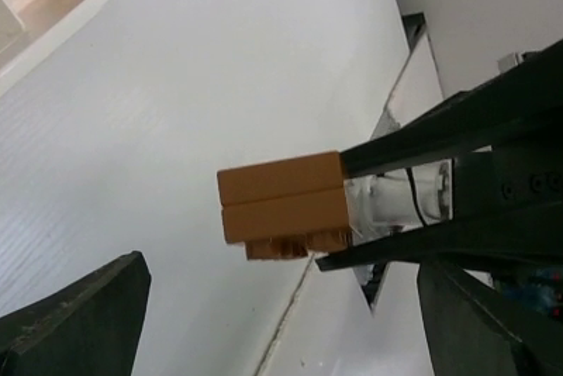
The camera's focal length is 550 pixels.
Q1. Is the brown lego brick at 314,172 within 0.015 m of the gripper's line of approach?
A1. No.

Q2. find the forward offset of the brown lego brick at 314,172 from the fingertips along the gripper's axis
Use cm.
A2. ~0.9 cm.

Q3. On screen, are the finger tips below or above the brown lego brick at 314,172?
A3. Below.

